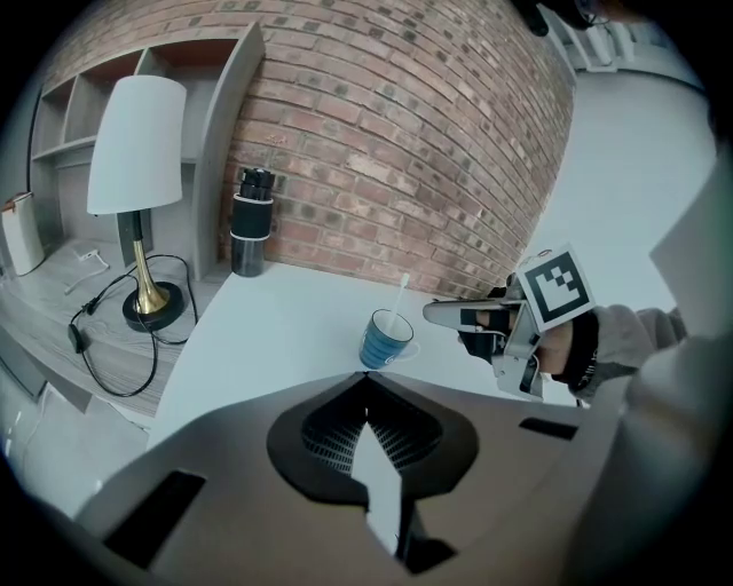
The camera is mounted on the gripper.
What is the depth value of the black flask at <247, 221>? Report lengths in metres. Close to 0.306 metres.
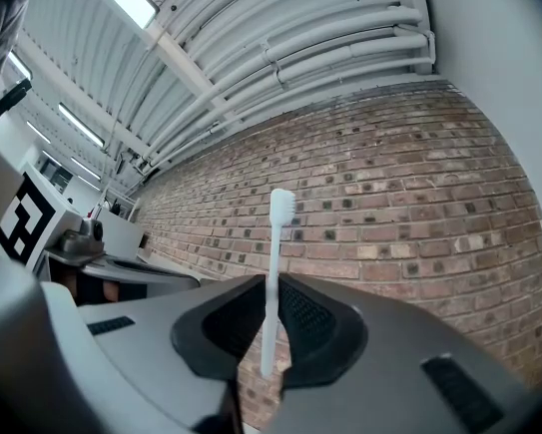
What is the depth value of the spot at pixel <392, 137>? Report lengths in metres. Close to 0.502 metres.
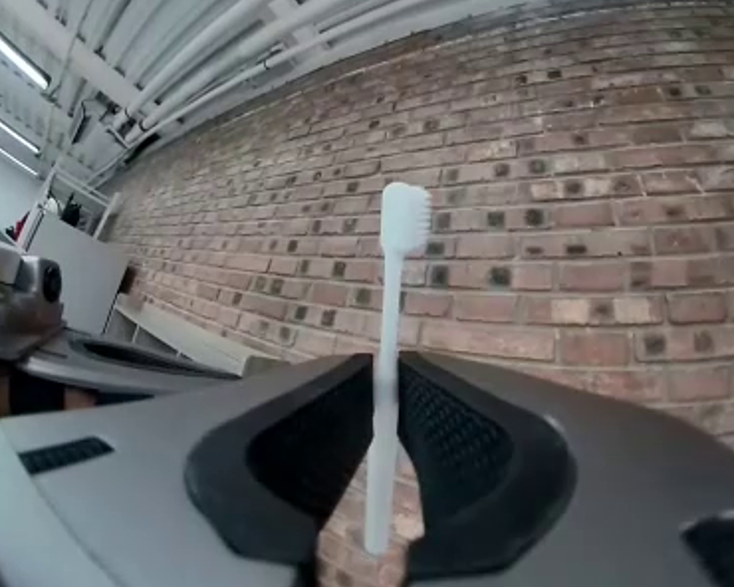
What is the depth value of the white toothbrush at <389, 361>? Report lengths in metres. Close to 0.119 metres.
